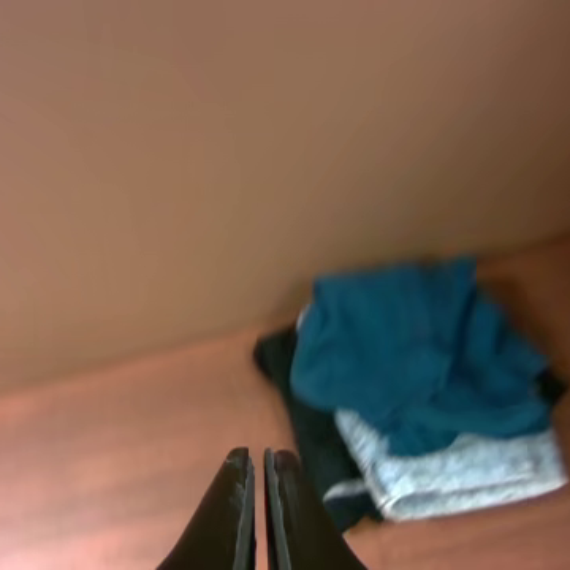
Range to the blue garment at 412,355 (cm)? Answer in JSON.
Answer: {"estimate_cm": 52.5}
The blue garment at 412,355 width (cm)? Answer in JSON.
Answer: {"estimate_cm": 25.5}
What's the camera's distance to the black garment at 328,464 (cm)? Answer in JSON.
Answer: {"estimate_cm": 55.5}
